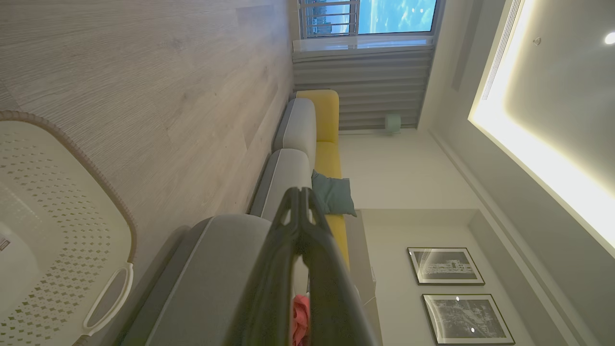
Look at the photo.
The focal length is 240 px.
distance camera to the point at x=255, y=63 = 1.7 m
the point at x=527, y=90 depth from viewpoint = 2.6 m
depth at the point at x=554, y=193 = 2.1 m
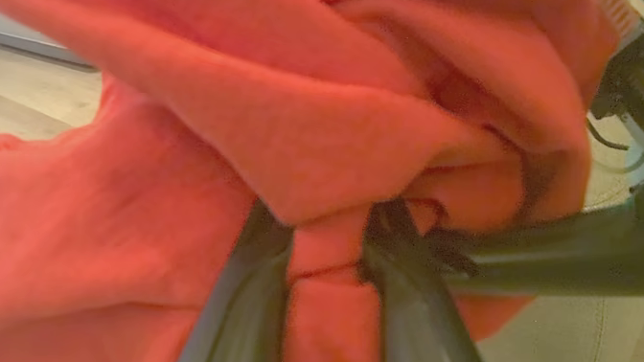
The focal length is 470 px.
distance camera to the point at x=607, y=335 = 0.4 m
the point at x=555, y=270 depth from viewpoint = 0.1 m
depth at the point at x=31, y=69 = 2.0 m
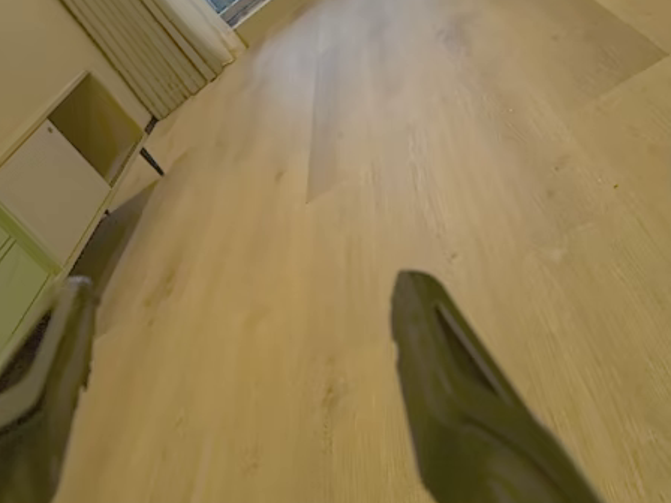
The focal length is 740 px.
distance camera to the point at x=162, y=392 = 1.5 m
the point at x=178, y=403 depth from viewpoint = 1.4 m
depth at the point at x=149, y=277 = 2.0 m
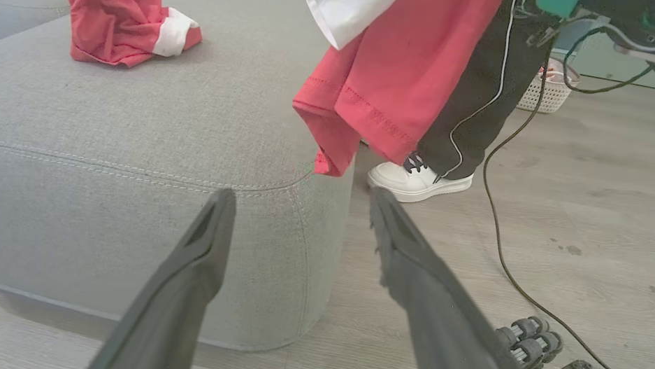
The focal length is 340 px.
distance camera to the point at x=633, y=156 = 1.2 m
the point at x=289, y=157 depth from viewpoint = 0.3 m
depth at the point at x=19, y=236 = 0.3 m
